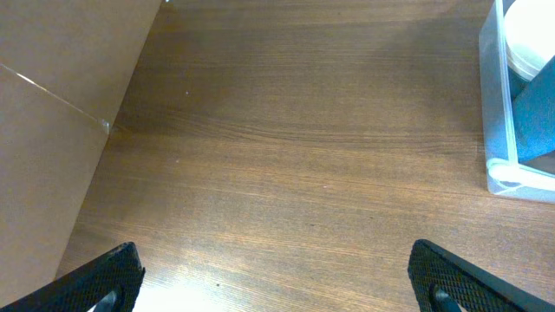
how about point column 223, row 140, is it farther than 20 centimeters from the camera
yes
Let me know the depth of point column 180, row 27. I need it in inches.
26.9
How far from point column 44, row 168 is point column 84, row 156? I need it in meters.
0.078
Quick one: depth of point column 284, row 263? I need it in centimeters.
43.8
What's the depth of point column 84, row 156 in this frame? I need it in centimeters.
56.8
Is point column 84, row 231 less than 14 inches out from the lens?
no
